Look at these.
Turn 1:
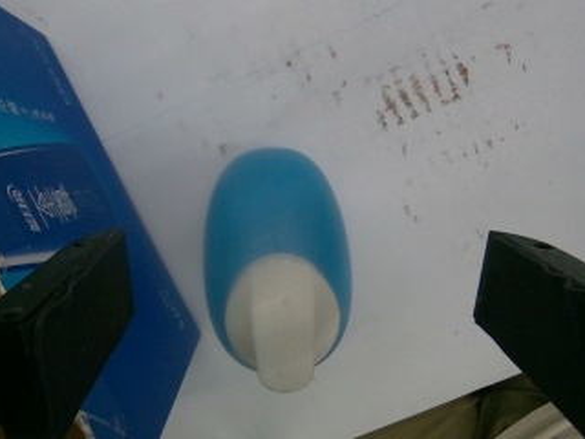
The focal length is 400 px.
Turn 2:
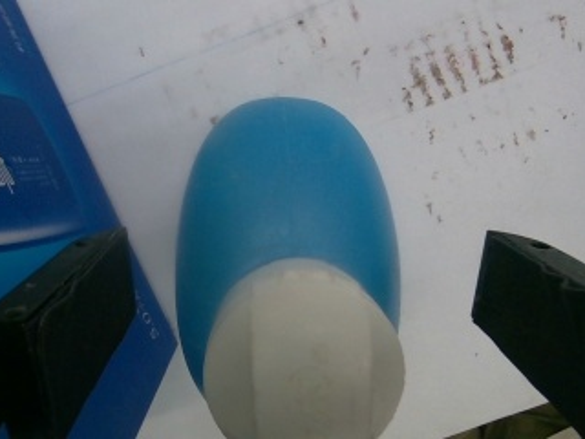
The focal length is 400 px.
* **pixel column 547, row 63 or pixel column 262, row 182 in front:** pixel column 262, row 182
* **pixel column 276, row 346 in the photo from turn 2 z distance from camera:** 5.8 cm
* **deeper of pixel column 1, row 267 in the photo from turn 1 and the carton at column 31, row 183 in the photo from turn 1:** the carton at column 31, row 183 in the photo from turn 1
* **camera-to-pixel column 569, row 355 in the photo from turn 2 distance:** 7.3 cm
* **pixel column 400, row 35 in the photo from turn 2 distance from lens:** 24.0 cm
